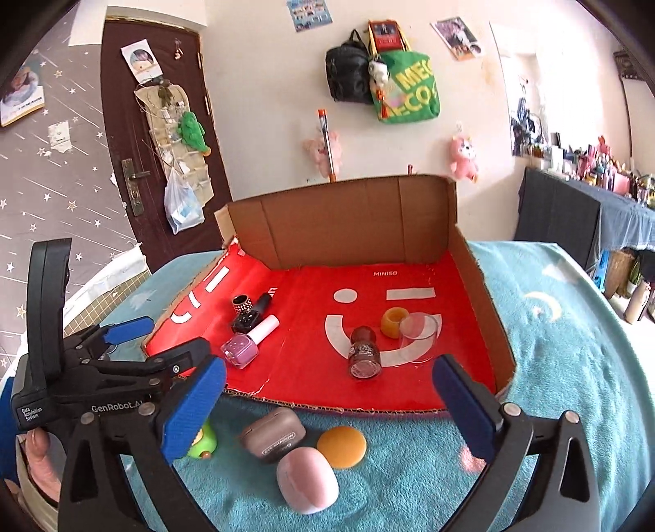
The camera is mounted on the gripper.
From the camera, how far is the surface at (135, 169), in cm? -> 75.3 cm.
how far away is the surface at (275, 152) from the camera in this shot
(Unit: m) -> About 1.300 m.
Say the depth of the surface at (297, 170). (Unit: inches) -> 52.8 in from the camera.
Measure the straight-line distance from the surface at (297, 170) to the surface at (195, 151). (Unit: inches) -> Looks like 23.7 in.
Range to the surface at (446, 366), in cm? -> Around 9.3 cm.
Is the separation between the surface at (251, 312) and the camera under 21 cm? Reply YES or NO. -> NO
